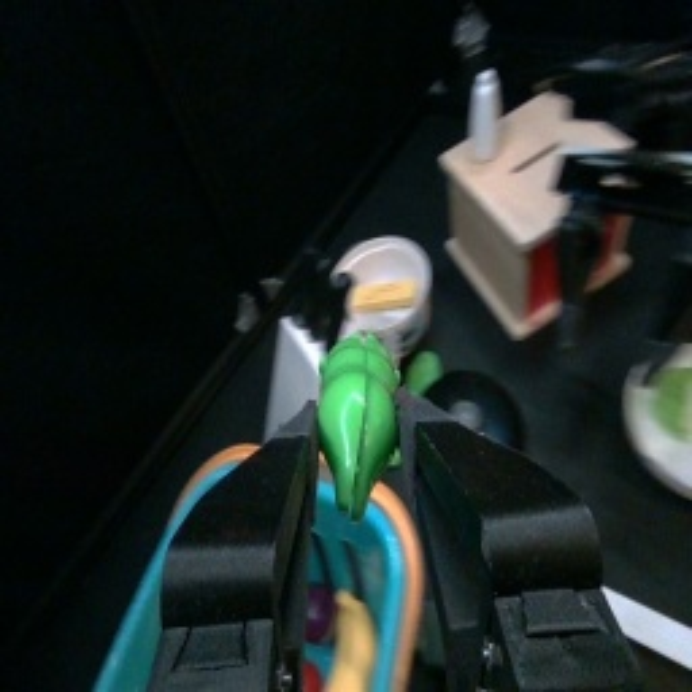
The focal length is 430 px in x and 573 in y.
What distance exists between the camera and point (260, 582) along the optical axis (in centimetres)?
6.9

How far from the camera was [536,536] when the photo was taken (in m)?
0.072

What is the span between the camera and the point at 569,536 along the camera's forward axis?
7.2cm

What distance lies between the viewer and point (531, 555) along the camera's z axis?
2.81 inches

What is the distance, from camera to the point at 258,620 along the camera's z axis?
70 mm

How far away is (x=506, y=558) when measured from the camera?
2.81 inches

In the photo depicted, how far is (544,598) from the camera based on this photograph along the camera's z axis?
0.071 metres

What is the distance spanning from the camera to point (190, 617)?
0.227 feet
